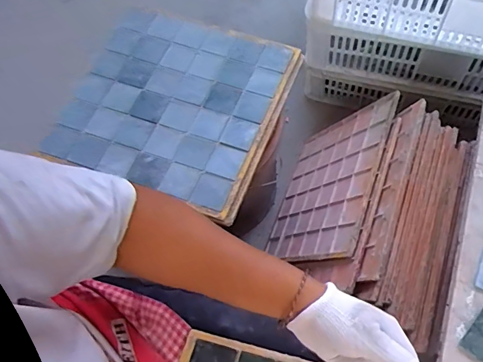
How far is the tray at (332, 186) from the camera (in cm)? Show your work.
Opposite edges: (389, 93), (333, 258)
Physical size ~ 35.3 cm
Size in the image = sqrt((389 - 333)**2 + (258 - 93)**2) = 174 px
Focal length ~ 430 px
Depth = focal length * physical size / size in the image = 430 * 35.3 / 174 = 87.2 cm
